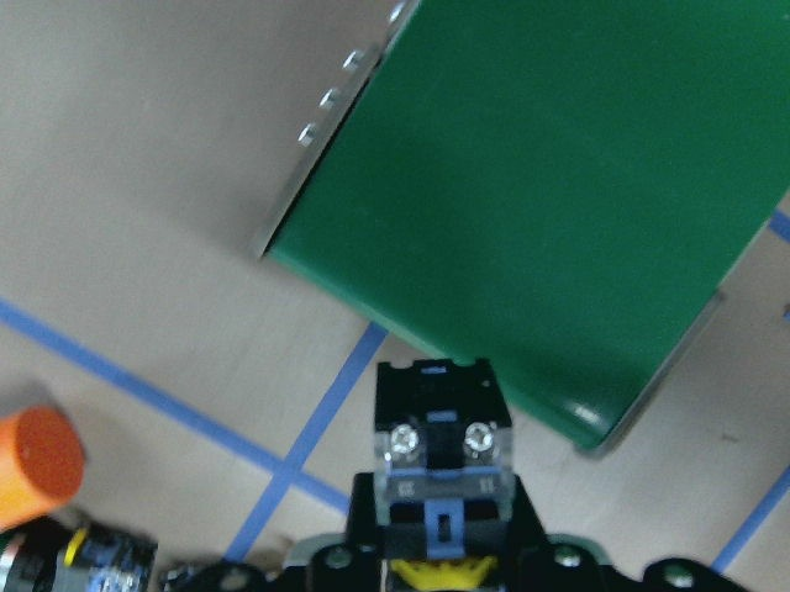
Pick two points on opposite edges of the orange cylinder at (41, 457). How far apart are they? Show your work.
Physical span ≈ 4.8 cm
Edges: (41, 406), (41, 514)
Apparent span = 514 - 406 = 108 px
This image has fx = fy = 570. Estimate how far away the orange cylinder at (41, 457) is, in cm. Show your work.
Depth = focal length × physical span / apparent span = 570 × 4.8 / 108 = 25.3 cm
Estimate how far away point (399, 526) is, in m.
0.128
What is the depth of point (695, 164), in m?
0.205
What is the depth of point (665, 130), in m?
0.202
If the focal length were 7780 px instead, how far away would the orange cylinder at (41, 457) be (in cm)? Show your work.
Depth = focal length × physical span / apparent span = 7780 × 4.8 / 108 = 345.8 cm
